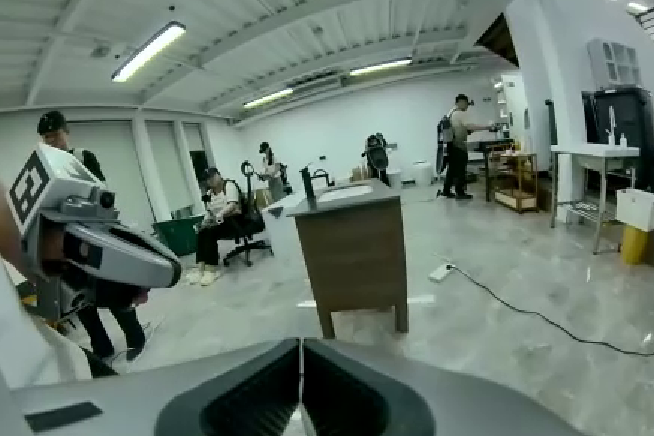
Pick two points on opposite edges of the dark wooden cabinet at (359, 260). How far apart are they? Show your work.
Physical size ~ 45.7 cm
Edges: (305, 266), (405, 255)
Apparent size = sqrt((405 - 305)**2 + (266 - 255)**2) = 101 px
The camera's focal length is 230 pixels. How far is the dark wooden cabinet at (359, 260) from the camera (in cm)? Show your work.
Depth = focal length * physical size / apparent size = 230 * 45.7 / 101 = 104.1 cm
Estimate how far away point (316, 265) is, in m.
1.047
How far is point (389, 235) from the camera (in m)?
0.940
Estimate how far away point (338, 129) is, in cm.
474.1
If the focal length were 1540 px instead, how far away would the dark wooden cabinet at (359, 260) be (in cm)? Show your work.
Depth = focal length * physical size / apparent size = 1540 * 45.7 / 101 = 696.8 cm
